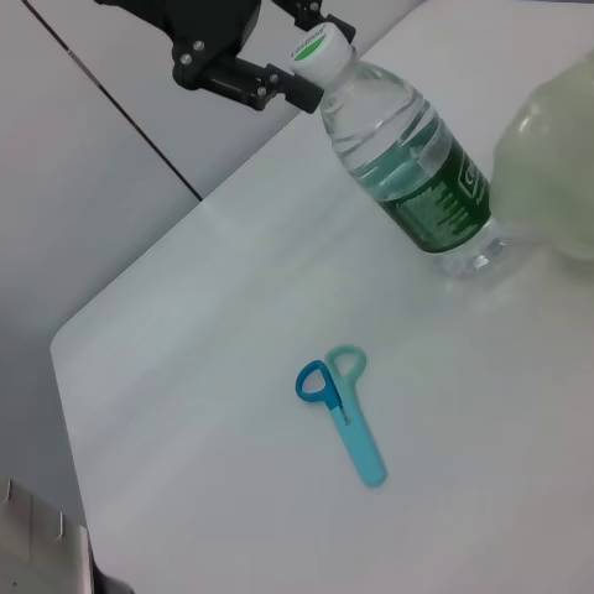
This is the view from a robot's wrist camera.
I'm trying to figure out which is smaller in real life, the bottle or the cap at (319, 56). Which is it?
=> the cap
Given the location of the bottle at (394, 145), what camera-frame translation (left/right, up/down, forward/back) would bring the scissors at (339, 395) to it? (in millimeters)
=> 25 millimetres right, then 148 millimetres up, then 68 millimetres back
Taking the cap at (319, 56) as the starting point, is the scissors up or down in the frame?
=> down
